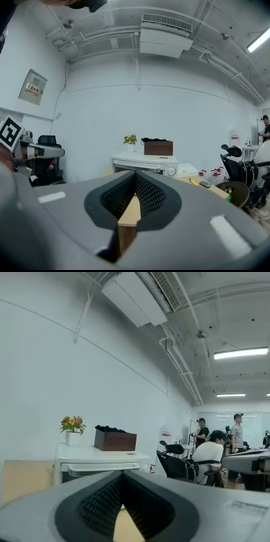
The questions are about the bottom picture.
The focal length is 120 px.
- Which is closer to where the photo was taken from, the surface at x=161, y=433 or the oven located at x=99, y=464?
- the oven located at x=99, y=464
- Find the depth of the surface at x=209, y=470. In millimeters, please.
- 1299 millimeters
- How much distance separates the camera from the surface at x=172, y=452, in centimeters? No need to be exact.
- 135 centimeters
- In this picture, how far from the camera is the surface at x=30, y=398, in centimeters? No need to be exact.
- 80 centimeters
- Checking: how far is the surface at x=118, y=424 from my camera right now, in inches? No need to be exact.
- 66 inches
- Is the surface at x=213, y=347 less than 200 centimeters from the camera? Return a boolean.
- false
